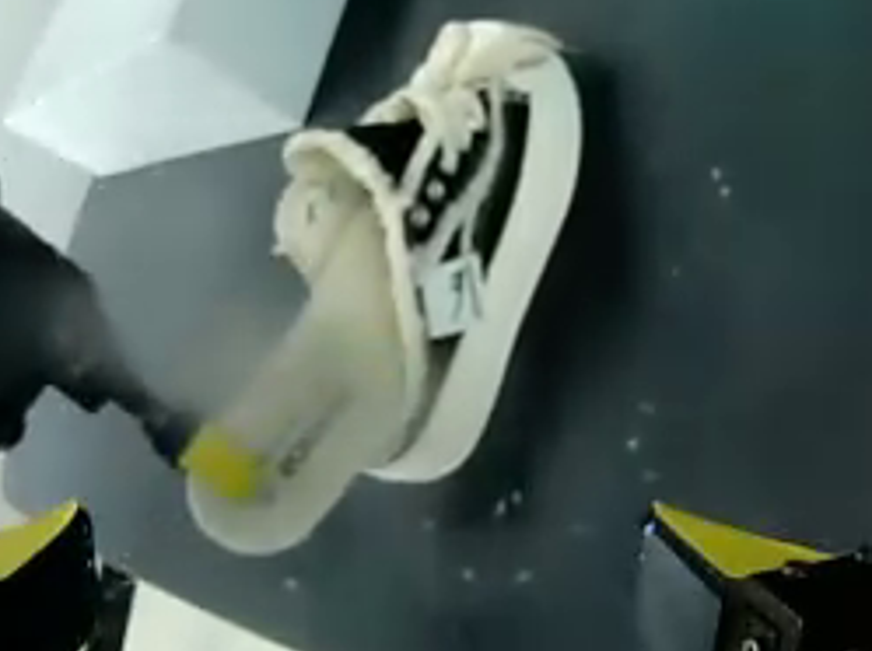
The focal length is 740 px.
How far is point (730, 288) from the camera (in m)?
0.305
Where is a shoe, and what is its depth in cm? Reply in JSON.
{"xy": [418, 218], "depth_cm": 33.6}
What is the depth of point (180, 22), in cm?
50.2
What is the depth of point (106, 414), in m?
0.629
